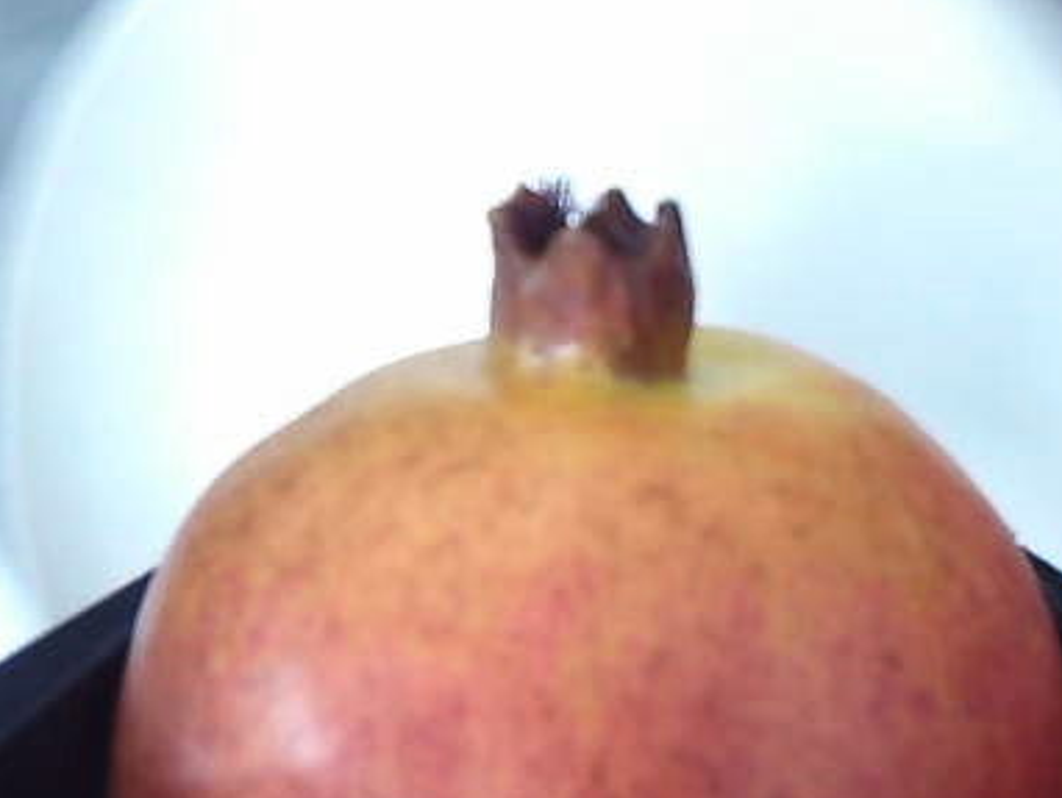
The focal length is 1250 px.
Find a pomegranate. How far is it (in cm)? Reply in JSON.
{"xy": [604, 640], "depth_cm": 7.5}
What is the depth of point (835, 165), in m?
0.193
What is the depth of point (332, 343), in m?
0.228
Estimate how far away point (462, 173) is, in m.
0.218
